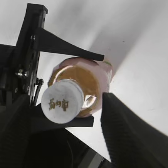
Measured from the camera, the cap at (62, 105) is 5 inches away.
